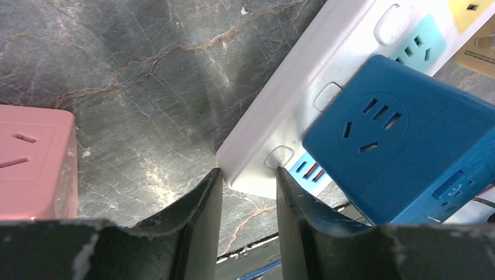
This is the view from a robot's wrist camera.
With the picture turned half a revolution, where would the gripper lie relative to the white power strip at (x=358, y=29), left or right?
Right.
Is the gripper's left side, from the camera's view, the side facing the white power strip?
No.
Moving sideways, through which edge could the blue cube socket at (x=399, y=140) leave the frame only after the longer trip: right or left?
Left.
If the robot's leftward approach in the camera view was meant to end in line with the blue cube socket, which error did it make, stopped short or overshot?
Overshot.
